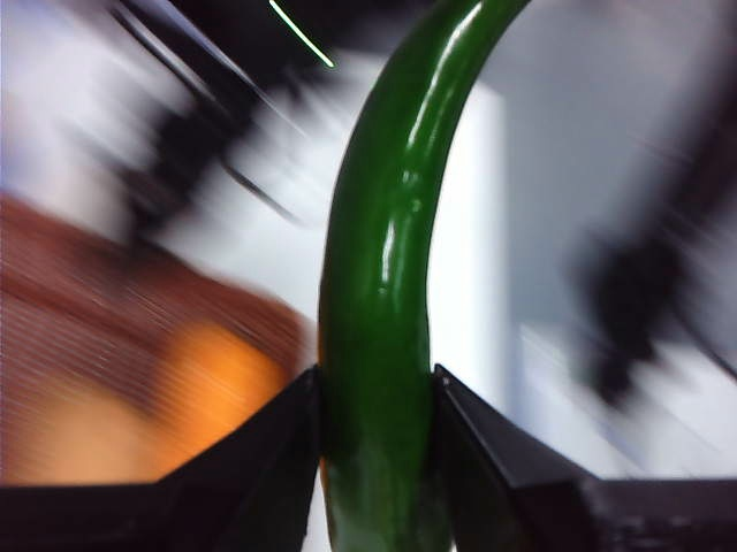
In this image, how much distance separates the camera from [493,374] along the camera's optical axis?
1.622 ft

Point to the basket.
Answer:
(69,311)

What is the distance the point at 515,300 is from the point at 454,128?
42.1 centimetres

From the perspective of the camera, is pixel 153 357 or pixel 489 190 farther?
pixel 489 190

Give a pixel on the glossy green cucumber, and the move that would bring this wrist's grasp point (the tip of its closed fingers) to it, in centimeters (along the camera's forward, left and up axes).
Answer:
(392, 230), offset (-2.4, -0.3, 3.7)

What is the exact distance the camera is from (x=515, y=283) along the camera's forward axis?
1.711 feet

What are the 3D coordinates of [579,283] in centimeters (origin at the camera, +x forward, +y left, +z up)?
(51.2, -19.8, -0.7)

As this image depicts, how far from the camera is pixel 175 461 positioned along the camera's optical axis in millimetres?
316

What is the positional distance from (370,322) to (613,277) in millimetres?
461

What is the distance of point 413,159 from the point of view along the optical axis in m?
0.110

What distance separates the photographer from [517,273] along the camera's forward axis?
1.719 feet

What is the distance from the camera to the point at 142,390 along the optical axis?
335mm

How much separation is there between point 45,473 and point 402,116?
0.312 metres

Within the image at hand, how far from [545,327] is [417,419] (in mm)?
420

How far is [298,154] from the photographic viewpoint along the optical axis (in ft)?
1.506

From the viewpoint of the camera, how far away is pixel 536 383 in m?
0.490

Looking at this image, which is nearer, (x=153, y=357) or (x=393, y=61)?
(x=393, y=61)

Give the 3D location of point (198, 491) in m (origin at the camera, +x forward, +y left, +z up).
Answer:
(0.060, 0.020, -0.025)

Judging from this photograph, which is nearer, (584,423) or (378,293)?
(378,293)
